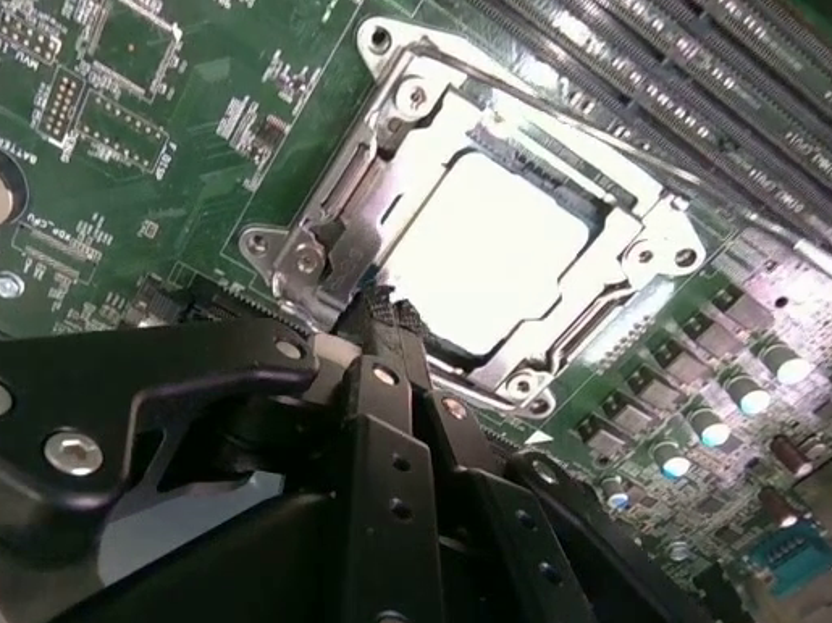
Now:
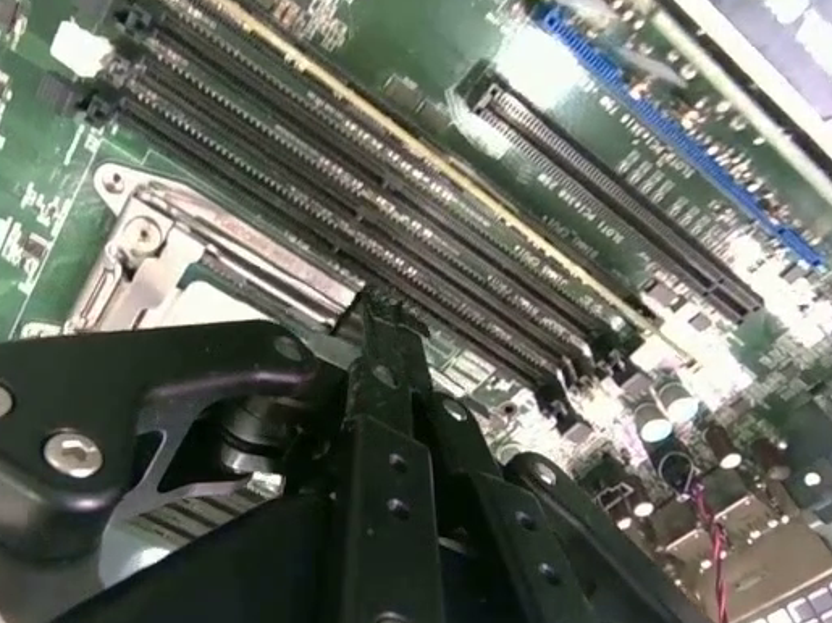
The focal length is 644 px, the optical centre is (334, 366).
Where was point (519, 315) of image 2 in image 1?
[821, 175]
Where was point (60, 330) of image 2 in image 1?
[287, 233]
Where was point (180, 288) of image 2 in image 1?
[445, 166]
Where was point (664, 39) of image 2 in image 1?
out of view
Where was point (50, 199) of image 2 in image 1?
[297, 69]
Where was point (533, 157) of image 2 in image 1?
out of view
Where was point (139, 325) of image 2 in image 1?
[389, 215]
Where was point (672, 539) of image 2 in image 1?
out of view
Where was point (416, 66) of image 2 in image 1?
out of view
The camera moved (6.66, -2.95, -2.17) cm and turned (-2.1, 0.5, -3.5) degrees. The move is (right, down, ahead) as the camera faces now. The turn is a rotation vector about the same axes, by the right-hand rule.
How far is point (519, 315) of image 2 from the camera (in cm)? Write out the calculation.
Same point in image 1: (821, 175)
Lens distortion: small
Corrected for the turn = (821, 175) rotated by (2.1, -0.5, 3.5) degrees = (829, 181)
Disparity in x = 829 − 519 = 310 px
Pixels from centre = 829 − 334 = 495 px
Depth = (focal length × move right − pixels from centre × move ahead) ÷ disparity = (644 × 6.66 − 495 × (-2.17)) ÷ 310 = (4289.04 − (-1074.15)) ÷ 310 = 5363.19 ÷ 310 = 17.3 cm
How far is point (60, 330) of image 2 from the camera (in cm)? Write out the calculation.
Same point in image 1: (287, 233)
Lens distortion: small
Corrected for the turn = (287, 233) rotated by (2.1, -0.5, 3.5) degrees = (290, 205)
Disparity in x = 290 − 60 = 230 px
Pixels from centre = 290 − 334 = -44 px
Depth = (focal length × move right − pixels from centre × move ahead) ÷ disparity = (644 × 6.66 − (-44) × (-2.17)) ÷ 230 = (4289.04 − 95.48) ÷ 230 = 4193.56 ÷ 230 = 18.2 cm
